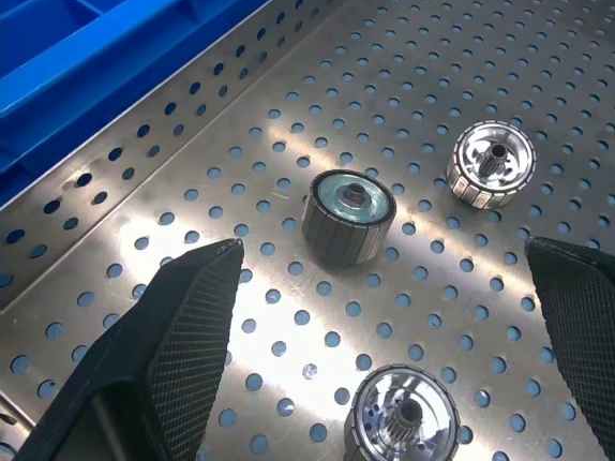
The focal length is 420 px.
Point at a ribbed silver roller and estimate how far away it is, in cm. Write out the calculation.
Pixel: (491, 165)
Opposite edges: (471, 204), (511, 125)
Apparent span = √((511 - 471)² + (204 - 125)²) = 89 px
True span ≈ 4.5 cm
Depth = focal length × true span / apparent span = 420 × 4.5 / 89 = 21.2 cm
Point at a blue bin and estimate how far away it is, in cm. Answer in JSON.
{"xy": [101, 21], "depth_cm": 17.8}
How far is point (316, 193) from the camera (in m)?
0.184
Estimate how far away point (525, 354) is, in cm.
19.6
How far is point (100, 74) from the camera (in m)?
0.181
